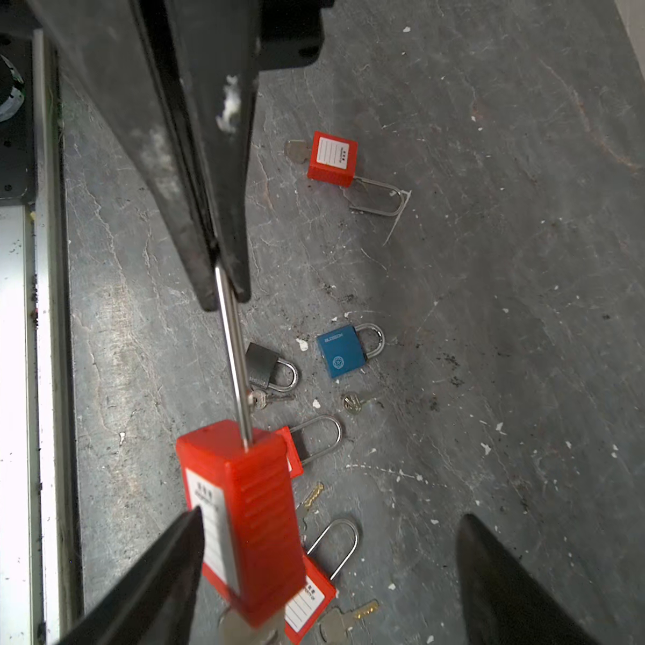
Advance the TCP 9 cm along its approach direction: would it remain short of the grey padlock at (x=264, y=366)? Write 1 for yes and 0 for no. 1
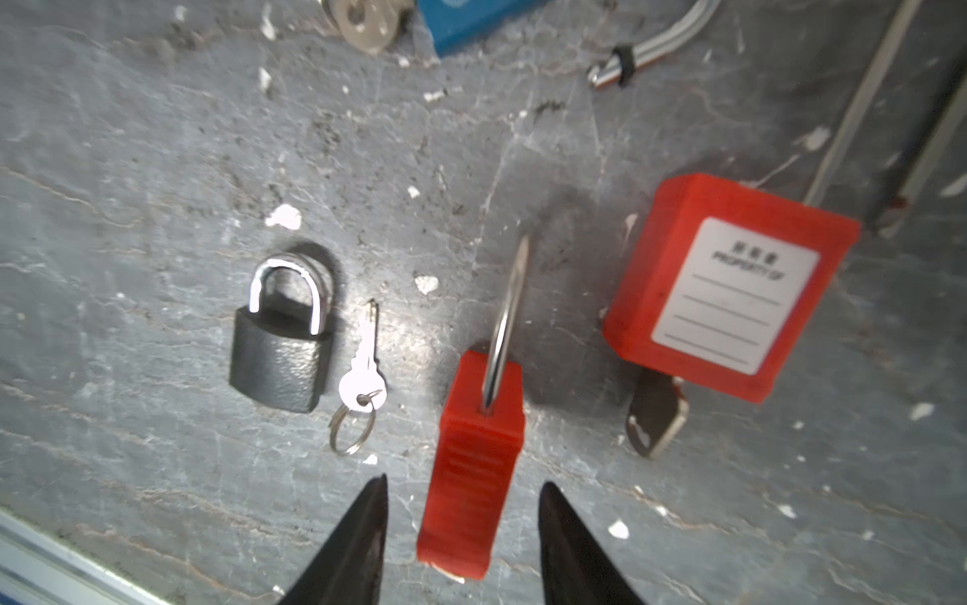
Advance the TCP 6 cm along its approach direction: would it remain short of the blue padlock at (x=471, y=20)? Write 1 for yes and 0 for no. 0
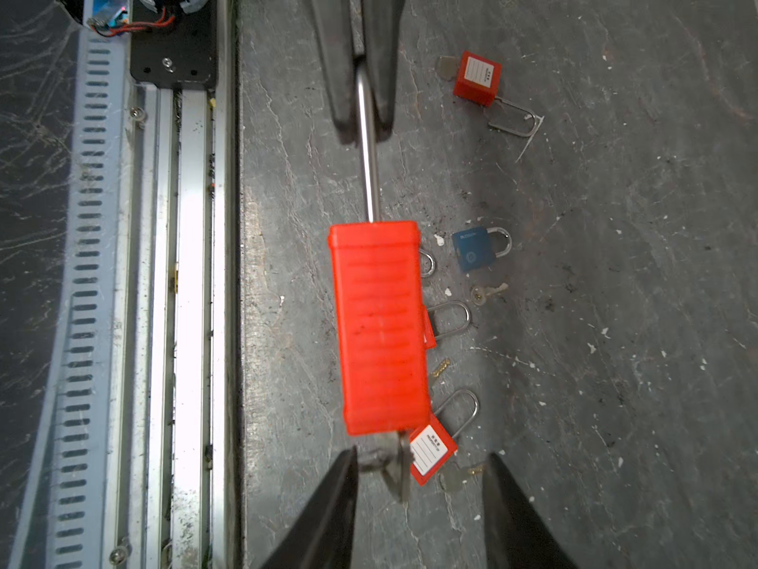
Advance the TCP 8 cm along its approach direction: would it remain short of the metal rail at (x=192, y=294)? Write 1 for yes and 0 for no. 1
